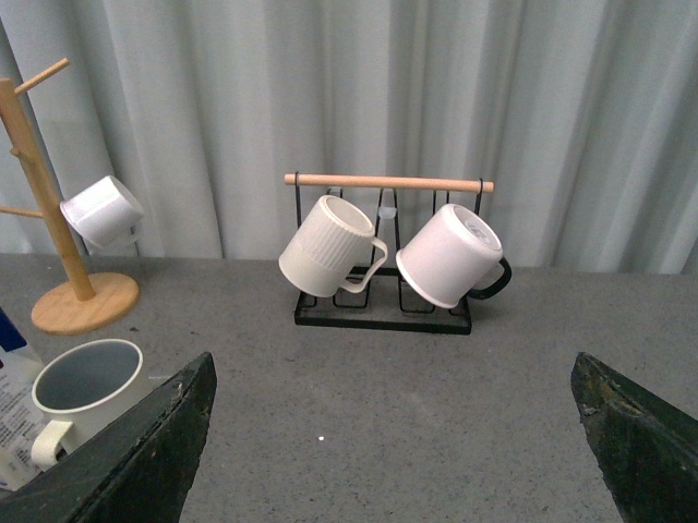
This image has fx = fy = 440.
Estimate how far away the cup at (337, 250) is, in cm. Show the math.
Physical size ≈ 11.5 cm
Endpoints: (309, 294), (362, 213)
Size in pixels = √((362 − 309)² + (294 − 213)²) = 97 px
Distance = focal length × physical size ÷ size in pixels = 440 × 11.5 ÷ 97 = 52.2 cm
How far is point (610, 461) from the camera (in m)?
0.086
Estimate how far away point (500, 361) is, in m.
0.501
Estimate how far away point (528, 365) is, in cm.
49.6
